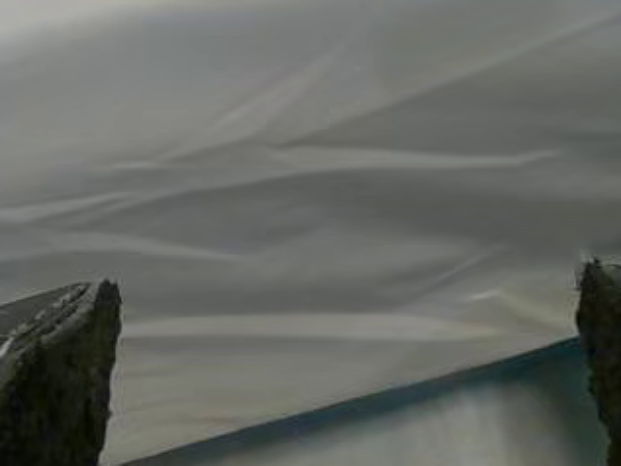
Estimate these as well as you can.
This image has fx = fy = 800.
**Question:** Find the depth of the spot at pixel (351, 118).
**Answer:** 19.6 cm

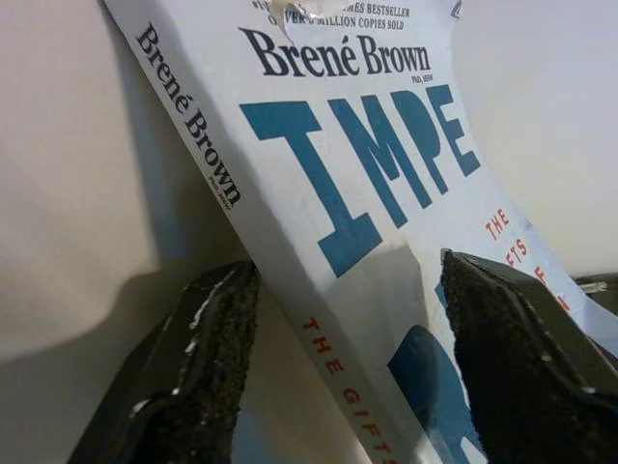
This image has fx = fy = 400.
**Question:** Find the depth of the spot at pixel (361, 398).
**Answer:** 9.2 cm

